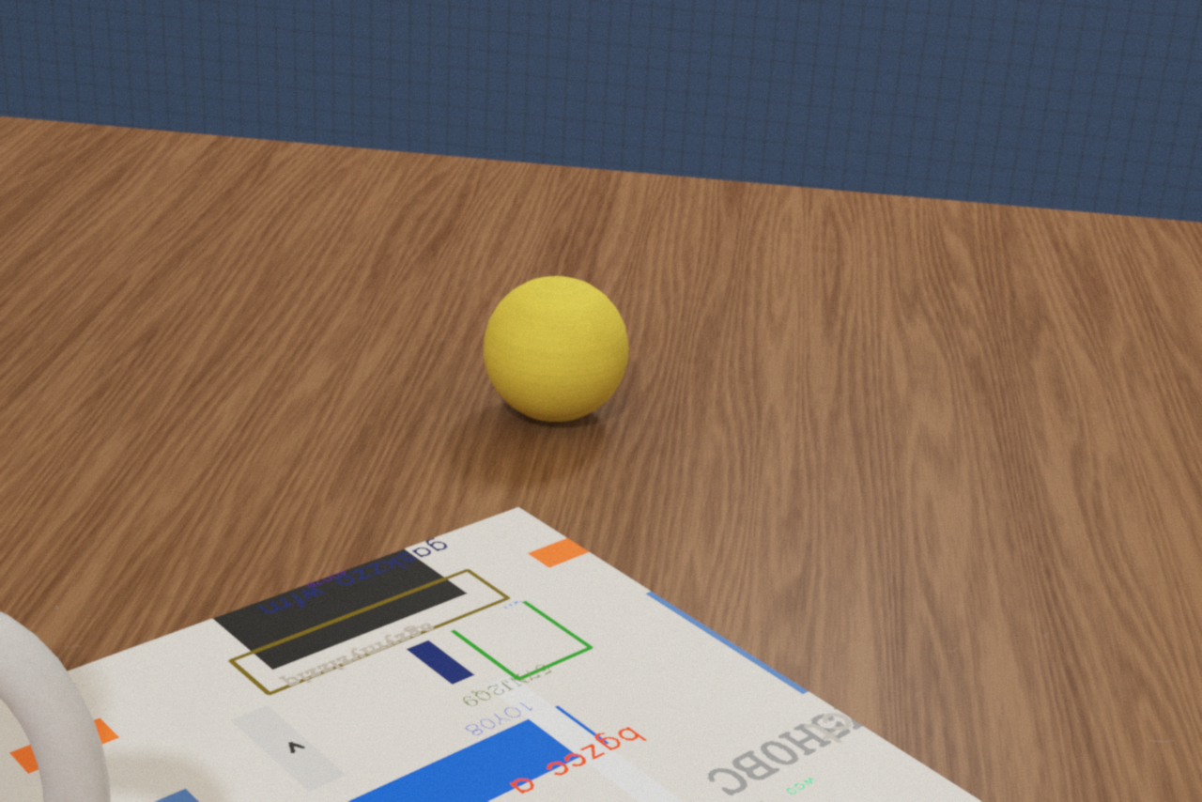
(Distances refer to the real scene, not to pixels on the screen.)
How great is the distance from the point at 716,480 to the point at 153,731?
0.647 feet

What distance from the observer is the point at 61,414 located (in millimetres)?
529

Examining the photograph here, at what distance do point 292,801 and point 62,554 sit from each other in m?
0.14

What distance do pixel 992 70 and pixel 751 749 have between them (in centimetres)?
245.1

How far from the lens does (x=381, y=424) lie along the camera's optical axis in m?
0.53

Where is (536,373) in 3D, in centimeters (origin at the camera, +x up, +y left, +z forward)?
(0.8, 1.8, 51.7)

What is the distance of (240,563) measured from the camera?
1.508 ft

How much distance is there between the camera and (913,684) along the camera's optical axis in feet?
1.40

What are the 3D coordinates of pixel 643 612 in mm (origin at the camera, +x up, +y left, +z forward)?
(-48, -10, 416)

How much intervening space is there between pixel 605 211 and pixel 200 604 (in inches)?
12.25

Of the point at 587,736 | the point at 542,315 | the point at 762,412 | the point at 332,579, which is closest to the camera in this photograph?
the point at 587,736

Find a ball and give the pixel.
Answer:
[556, 348]

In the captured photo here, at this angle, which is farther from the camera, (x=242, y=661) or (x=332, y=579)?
(x=332, y=579)

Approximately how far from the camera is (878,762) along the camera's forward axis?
37.0cm

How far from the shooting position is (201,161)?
737 millimetres

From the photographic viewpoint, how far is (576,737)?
37.2 cm

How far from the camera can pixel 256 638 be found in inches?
15.67

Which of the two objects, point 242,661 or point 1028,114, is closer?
point 242,661
